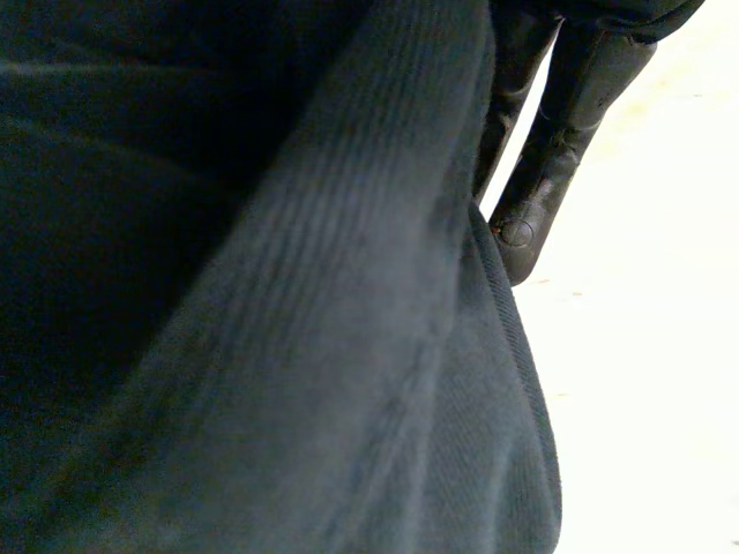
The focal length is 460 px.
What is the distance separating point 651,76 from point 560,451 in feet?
1.474

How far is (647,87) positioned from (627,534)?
0.504 meters

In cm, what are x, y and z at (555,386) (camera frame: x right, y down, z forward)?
(22.5, 13.3, 53.4)

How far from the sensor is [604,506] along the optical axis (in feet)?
1.639

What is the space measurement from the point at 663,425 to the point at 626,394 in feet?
0.148

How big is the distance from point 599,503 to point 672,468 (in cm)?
8.6

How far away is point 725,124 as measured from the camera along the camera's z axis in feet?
1.598

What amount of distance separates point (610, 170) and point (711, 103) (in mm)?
119

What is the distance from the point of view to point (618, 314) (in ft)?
1.685

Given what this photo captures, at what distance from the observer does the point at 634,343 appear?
0.503 metres

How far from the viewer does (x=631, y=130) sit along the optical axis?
0.527 meters

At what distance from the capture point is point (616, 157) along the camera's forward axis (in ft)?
1.744

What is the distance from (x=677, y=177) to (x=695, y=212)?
0.045 metres

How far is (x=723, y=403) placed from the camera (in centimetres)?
46.3

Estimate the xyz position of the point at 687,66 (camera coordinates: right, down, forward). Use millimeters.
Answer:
(364, -234, 509)

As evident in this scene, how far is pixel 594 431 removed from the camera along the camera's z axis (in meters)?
0.512

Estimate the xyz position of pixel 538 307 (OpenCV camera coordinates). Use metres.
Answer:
(0.211, 0.042, 0.553)

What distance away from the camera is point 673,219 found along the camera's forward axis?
0.499 metres
